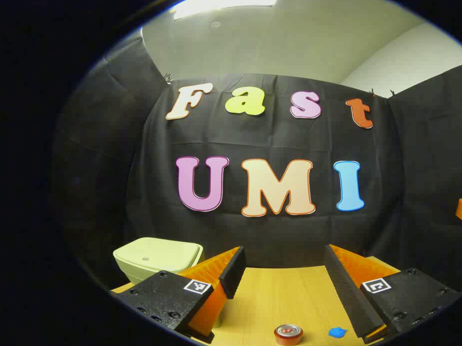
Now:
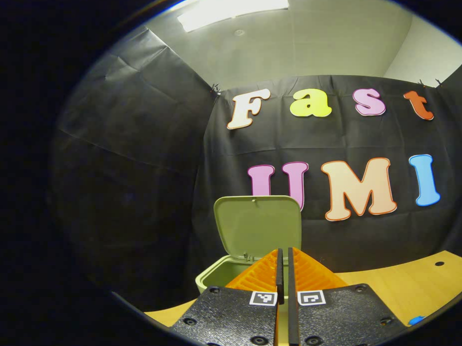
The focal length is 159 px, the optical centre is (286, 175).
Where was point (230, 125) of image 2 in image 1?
[169, 115]
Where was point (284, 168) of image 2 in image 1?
[207, 161]
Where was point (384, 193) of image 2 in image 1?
[303, 195]
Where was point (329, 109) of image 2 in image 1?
[263, 108]
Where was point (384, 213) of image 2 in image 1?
[302, 214]
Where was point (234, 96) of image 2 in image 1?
[180, 87]
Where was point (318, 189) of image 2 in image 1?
[238, 185]
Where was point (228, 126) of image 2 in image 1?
[167, 116]
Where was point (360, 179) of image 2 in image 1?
[279, 179]
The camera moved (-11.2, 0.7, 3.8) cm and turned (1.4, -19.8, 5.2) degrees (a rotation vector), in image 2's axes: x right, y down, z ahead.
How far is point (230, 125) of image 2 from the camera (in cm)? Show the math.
Match in image 1: (169, 115)
Lens distortion: too large to triangulate
Estimated depth ≈ 84.0 cm
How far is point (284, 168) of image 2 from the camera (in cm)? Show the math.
Match in image 1: (207, 161)
Lens distortion: too large to triangulate
Estimated depth ≈ 72.3 cm
